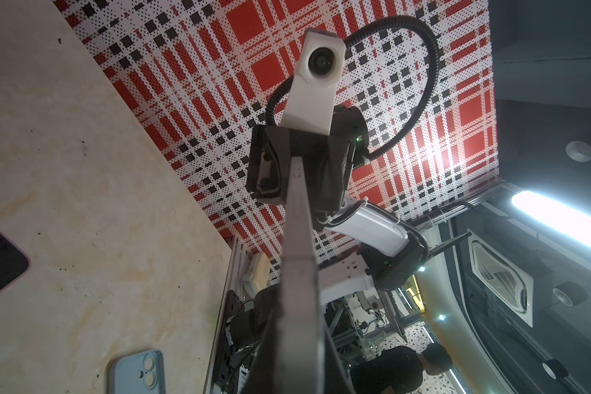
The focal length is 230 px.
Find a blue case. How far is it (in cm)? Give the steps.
Position in the image: (131, 378)
Edges: (109, 372), (164, 372)
Size in pixels = 164 − 109 = 55 px
Real size ≈ 7.7 cm
Distance = focal length × real size / size in pixels = 230 × 7.7 / 55 = 32.2 cm
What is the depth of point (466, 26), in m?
0.61
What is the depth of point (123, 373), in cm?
28.6
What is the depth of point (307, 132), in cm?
20.5
